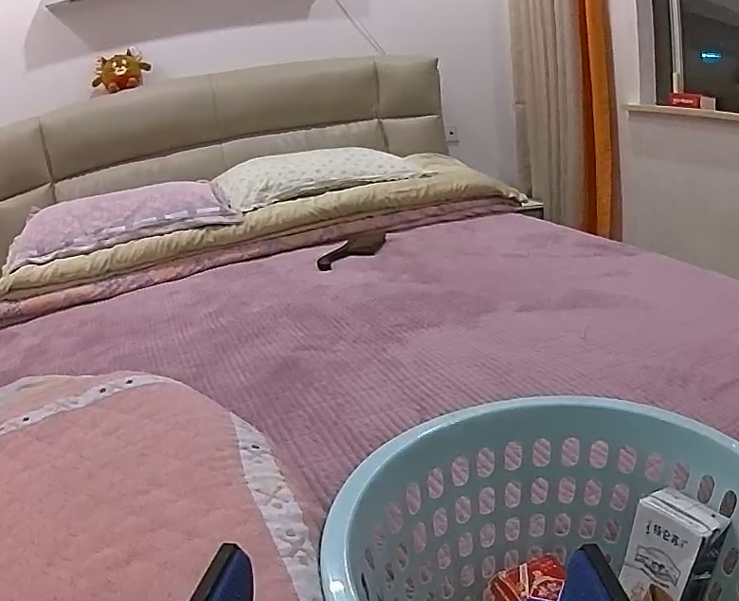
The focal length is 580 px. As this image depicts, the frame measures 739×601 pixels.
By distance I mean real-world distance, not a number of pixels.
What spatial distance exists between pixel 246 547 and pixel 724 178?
2.030 m

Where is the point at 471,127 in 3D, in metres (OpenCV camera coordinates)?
(0.462, -0.832, 2.664)

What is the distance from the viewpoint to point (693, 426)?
32.6 cm

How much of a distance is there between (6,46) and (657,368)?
2.462 metres

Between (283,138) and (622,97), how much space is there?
1.341m

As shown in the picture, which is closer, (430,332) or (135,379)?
(135,379)

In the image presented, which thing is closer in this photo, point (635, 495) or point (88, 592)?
point (88, 592)

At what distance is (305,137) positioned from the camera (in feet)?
7.296

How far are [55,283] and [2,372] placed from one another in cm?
44.5

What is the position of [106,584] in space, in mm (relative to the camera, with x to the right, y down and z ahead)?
(-125, 124, 227)

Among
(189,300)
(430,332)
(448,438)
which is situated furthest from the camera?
(189,300)

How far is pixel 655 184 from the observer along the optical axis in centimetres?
204.7

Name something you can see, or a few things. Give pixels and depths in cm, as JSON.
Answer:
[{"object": "white carton", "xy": [676, 563], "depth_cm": 29.0}, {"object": "light-blue basket", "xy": [582, 454], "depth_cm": 36.7}]

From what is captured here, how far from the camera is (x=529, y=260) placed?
1.354 metres

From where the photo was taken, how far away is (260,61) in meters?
2.278

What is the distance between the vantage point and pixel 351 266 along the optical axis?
4.786 ft

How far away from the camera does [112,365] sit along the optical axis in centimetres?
100.7

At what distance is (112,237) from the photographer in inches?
62.17
